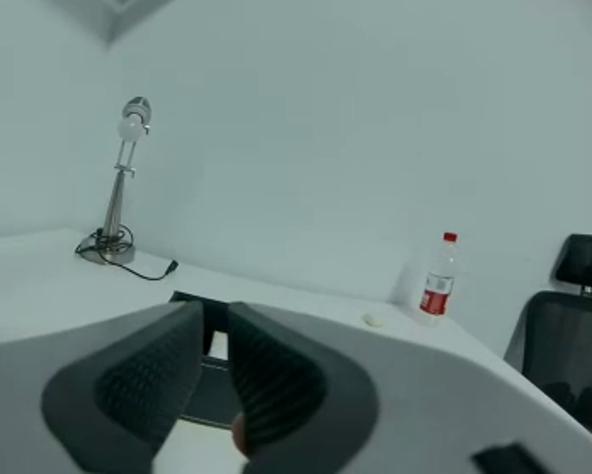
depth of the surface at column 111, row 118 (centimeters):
63
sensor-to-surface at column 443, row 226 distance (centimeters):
74
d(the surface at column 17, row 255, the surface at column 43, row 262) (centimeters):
7
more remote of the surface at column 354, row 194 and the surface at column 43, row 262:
surface at column 354, row 194
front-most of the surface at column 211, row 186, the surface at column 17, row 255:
surface at column 17, row 255
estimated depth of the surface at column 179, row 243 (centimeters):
70
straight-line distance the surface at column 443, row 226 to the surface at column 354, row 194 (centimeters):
28
